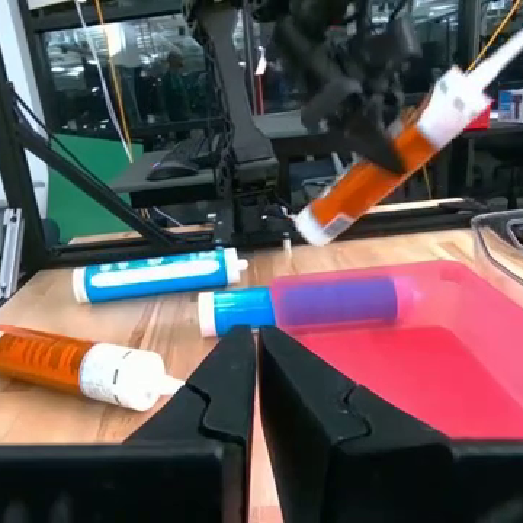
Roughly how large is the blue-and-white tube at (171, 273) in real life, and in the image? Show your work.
Real size ≈ 23.2 cm
Endpoints: (72, 286), (247, 264)
Size in the image = √((247 − 72)² + (286 − 264)²) = 176 px
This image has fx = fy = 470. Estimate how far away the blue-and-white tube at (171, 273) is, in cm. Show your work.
Depth = focal length × real size ÷ size in the image = 470 × 23.2 ÷ 176 = 62.0 cm
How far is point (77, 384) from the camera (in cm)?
39.8
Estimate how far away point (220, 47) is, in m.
0.70
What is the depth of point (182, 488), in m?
0.04
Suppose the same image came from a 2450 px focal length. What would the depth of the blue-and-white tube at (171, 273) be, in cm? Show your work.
Depth = focal length × real size ÷ size in the image = 2450 × 23.2 ÷ 176 = 323.0 cm
